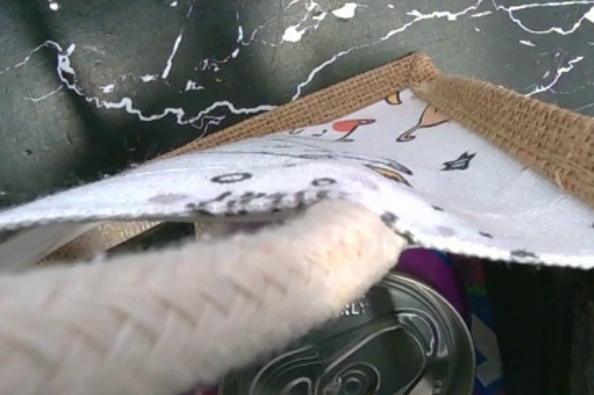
Determine whether the purple can at <347, 384> is within 2 centimetres of the end-effector fingertips. Answer yes or no.

no

